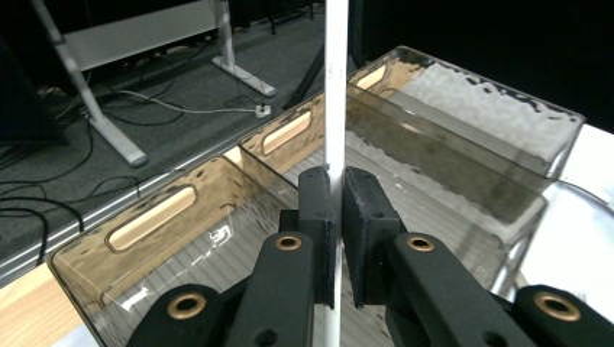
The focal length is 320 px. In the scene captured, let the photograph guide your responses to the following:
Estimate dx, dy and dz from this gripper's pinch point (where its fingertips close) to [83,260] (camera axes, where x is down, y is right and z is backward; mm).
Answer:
(62, -189, -136)

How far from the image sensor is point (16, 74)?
973mm

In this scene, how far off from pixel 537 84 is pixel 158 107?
1.532 metres

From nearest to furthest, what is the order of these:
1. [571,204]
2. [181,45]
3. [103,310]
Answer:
[103,310] → [571,204] → [181,45]

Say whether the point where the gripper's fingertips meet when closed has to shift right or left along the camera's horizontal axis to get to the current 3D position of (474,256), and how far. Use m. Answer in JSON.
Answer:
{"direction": "right", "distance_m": 0.164}

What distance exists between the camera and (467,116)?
0.480 meters

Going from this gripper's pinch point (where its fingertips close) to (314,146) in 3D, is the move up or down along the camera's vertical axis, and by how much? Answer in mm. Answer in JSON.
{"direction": "up", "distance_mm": 44}

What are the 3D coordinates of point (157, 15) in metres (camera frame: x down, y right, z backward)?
(-0.734, -0.694, -1.441)

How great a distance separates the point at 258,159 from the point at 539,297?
0.861ft

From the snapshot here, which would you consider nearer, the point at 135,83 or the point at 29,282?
the point at 29,282

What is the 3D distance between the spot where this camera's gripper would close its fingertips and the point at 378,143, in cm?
30.9

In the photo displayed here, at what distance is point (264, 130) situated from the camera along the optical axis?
1.119ft

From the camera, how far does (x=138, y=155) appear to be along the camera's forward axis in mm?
1300

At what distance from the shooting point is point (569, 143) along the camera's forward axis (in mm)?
349

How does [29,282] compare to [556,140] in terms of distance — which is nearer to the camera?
[29,282]

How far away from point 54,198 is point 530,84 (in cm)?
156.8

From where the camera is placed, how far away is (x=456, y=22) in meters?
0.851

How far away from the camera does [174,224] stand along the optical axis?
0.997ft

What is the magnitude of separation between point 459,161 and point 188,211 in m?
0.285

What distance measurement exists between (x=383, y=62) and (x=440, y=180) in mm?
216

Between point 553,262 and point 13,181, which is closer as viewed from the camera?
point 553,262

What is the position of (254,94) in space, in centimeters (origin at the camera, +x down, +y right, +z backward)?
(-42.7, -28.6, -169.1)

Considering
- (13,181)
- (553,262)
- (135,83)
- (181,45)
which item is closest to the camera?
(553,262)

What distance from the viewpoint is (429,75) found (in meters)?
0.488

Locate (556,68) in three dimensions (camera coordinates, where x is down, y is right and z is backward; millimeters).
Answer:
(-230, 545, -680)

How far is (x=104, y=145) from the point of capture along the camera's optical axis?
1.367m

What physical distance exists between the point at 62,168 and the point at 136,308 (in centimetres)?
130.6
